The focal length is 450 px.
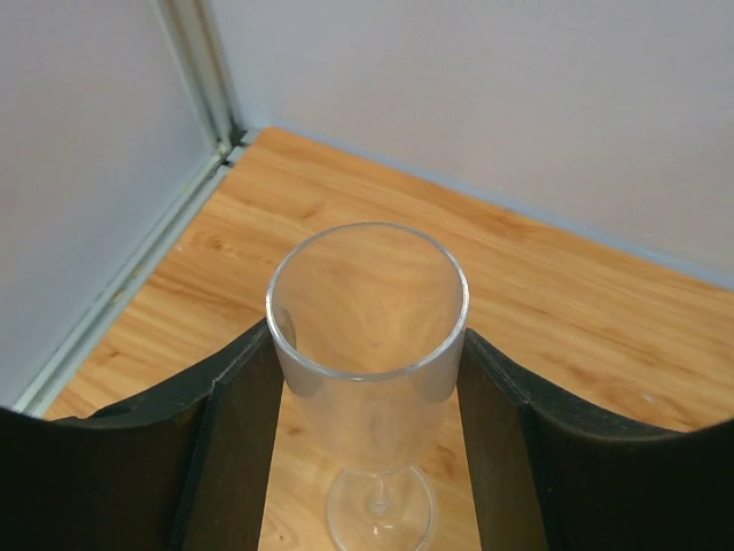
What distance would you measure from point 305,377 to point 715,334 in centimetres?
40.9

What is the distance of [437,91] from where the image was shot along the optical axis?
36.9cm

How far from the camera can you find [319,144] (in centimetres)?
47.1

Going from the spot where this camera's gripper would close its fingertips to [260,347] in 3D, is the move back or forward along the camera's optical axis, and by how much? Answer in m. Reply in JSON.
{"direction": "back", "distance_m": 0.031}

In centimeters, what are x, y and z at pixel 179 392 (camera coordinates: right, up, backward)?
(-3.8, -2.2, -8.7)

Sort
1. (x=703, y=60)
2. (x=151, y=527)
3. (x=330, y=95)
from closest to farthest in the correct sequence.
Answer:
(x=151, y=527) → (x=703, y=60) → (x=330, y=95)

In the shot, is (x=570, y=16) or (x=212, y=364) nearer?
(x=212, y=364)

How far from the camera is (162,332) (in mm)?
366

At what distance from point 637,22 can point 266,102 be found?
1.085 feet

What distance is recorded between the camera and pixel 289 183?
1.459 ft

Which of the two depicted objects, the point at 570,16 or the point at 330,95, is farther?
the point at 330,95

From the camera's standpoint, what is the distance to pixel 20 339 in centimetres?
35.7

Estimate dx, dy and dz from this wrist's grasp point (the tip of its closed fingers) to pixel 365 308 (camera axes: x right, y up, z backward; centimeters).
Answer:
(-0.2, 0.8, -1.1)

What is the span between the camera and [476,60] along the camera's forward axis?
1.094 ft

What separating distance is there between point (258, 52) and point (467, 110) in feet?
0.655

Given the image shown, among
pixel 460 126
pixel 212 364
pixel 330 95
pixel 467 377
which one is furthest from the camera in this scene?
pixel 330 95

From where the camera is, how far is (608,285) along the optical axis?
1.313ft

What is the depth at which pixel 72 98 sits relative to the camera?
327mm

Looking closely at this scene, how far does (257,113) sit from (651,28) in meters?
0.360

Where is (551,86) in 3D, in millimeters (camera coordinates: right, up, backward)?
(131, 142, -327)

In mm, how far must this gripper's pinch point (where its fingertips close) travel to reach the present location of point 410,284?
21

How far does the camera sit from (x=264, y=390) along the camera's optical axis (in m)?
0.113

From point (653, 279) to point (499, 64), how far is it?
0.239m

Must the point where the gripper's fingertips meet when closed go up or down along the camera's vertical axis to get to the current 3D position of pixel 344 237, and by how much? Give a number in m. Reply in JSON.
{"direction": "up", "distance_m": 0.032}

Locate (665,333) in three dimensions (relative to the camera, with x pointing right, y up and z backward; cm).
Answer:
(25.0, -4.6, -37.9)

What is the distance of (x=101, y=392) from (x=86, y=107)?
0.219 meters

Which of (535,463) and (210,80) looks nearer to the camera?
(535,463)
